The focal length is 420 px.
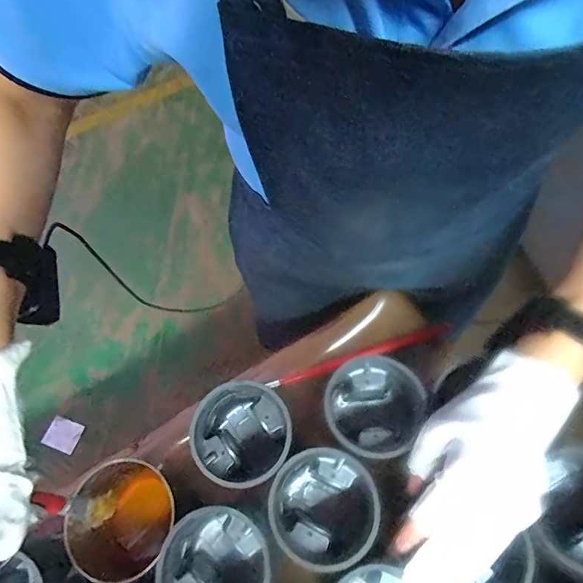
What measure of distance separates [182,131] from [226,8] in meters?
1.90

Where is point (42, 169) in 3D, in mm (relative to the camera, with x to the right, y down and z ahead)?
(-211, -104, 352)

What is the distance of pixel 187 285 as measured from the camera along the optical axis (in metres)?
1.48

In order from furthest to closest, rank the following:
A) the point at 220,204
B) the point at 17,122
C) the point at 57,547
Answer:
the point at 220,204
the point at 57,547
the point at 17,122

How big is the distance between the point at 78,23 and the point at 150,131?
1.77 meters

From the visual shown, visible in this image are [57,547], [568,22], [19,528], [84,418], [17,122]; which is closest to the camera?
[568,22]

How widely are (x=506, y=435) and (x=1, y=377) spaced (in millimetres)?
368

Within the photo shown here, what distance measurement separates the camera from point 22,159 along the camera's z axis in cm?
33.9

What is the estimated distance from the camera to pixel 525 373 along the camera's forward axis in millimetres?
324

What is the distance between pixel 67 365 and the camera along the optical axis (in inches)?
52.62

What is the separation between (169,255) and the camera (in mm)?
1573

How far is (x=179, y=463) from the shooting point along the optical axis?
46.1 cm

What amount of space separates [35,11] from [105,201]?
1583 millimetres

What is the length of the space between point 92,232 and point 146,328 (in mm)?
479

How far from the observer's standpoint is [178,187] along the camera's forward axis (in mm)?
1802

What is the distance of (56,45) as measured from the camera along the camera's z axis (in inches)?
10.43

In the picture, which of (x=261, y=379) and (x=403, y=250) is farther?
(x=261, y=379)

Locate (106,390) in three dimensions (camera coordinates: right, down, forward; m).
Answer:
(-0.621, 0.332, 1.392)

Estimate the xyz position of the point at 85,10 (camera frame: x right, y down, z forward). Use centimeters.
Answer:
(-11.7, -15.9, 23.6)

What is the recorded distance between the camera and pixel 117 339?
4.804 feet

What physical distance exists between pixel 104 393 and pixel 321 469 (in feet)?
3.99

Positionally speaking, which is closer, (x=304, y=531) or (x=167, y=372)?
(x=304, y=531)

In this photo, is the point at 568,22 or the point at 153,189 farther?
the point at 153,189
